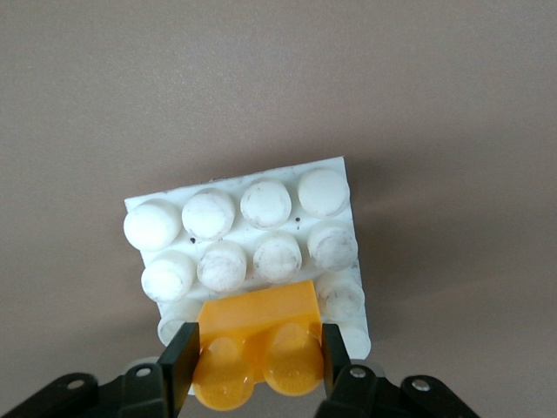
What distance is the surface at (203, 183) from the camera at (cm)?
approx. 19.8 centimetres
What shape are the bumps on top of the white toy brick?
Round, like short cylinders
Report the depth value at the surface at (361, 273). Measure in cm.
approx. 21.9 centimetres
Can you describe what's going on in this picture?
Two black gripper fingers reach in from the bottom of the view, with a small orange toy brick between them. Behind or below it is a larger white toy brick with rows of studs, which looks a bit scuffed. The background is a plain brownish-grey surface with soft shadows.
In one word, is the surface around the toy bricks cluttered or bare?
Bare
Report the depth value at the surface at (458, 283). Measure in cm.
approx. 22.3 centimetres
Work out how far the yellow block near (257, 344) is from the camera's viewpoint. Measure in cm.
approx. 15.3 centimetres
